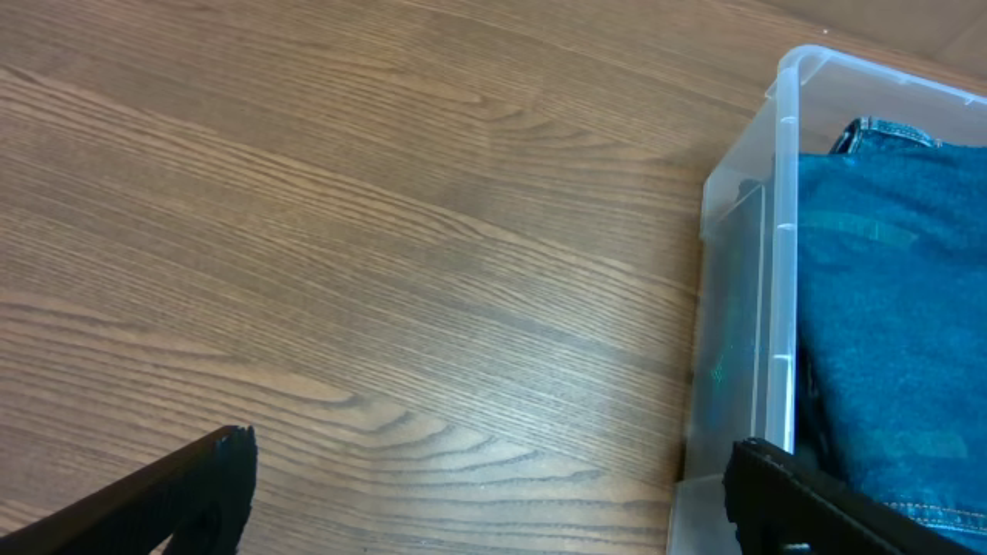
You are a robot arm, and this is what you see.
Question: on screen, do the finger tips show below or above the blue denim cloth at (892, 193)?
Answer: In the photo, the finger tips are below the blue denim cloth at (892, 193).

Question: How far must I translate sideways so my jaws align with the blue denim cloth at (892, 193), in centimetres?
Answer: Around 26.3 centimetres right.

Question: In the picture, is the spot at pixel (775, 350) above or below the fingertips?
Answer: In the picture, the spot at pixel (775, 350) is above the fingertips.

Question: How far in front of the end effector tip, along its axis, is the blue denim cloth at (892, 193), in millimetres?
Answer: 250 millimetres along the approach axis.

